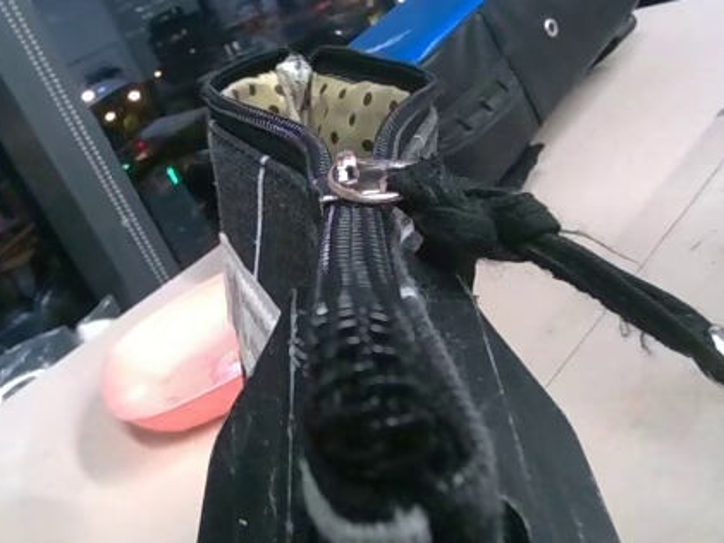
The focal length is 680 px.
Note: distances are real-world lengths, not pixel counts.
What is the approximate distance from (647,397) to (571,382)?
0.106 feet

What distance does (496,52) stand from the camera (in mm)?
459

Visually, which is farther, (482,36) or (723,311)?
(482,36)

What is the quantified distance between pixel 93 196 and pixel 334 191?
0.797 metres

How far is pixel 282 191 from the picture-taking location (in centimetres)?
11.4

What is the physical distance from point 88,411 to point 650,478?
1.213 feet

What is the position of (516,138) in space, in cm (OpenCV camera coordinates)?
(10.5, -9.1, 47.2)

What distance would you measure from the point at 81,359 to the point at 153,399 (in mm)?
185

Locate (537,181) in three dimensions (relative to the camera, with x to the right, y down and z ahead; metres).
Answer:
(0.121, -0.063, 0.482)

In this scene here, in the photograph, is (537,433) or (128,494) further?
(128,494)

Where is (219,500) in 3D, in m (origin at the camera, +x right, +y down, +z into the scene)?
(-0.013, 0.022, 0.064)

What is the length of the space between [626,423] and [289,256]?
195 millimetres

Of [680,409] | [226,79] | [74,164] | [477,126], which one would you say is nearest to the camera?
[226,79]

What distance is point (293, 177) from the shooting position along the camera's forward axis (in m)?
0.109

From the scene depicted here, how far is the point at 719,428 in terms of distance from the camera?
249mm

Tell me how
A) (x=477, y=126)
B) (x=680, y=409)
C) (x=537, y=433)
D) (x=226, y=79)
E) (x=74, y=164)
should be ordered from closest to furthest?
(x=537, y=433) < (x=226, y=79) < (x=680, y=409) < (x=477, y=126) < (x=74, y=164)

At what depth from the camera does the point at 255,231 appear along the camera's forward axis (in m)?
0.132

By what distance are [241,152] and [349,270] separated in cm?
6.8

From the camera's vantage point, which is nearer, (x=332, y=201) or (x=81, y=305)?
(x=332, y=201)

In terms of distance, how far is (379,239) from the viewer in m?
0.075

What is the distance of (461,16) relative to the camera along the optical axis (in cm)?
44.4

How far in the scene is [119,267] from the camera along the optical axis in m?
0.837

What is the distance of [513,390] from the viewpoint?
72mm
